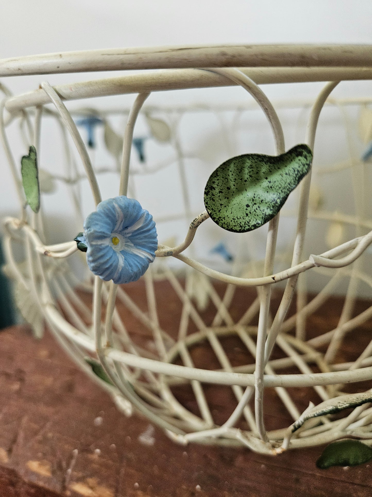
Query: How far do you reckon the speckled green leaf near (254, 187) is from the blue bell flower near (119, 240)? In mm, please.
Result: Approx. 53 mm
Query: i need the depth for the speckled green leaf near (254, 187)
In mm, please.
Result: Approx. 170 mm
Query: Depth estimate for the blue bell flower near (119, 240), please. In mm, please.
Result: Approx. 178 mm
Query: Point (245, 210) from point (209, 60), distance? In mm, please.
Result: Approx. 51 mm
Query: depth of point (100, 245)
In mm, please.
Result: Approx. 165 mm
